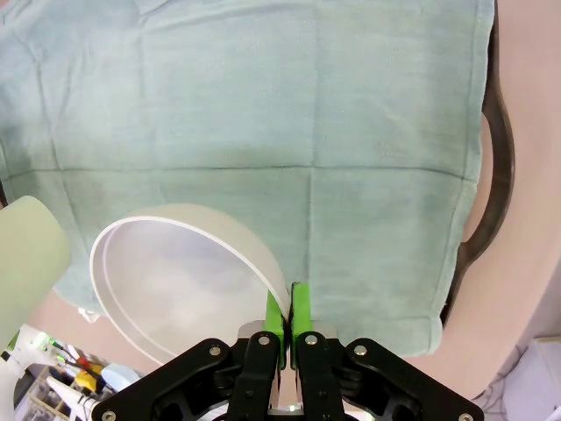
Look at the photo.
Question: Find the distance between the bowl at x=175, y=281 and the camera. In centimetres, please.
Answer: 17.8 cm.

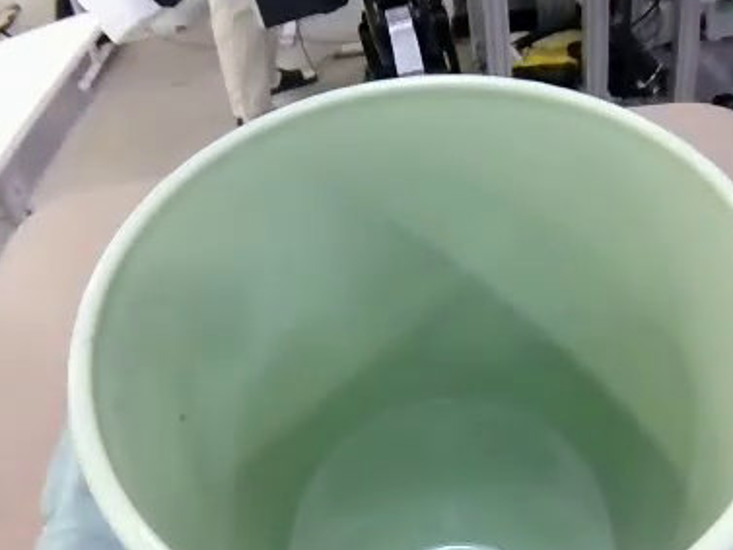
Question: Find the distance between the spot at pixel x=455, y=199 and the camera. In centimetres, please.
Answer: 12.8 cm.

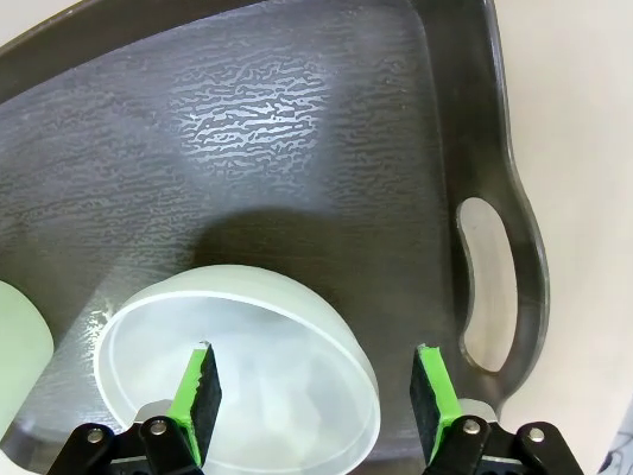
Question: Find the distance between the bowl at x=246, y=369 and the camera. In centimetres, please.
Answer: 20.4 cm.

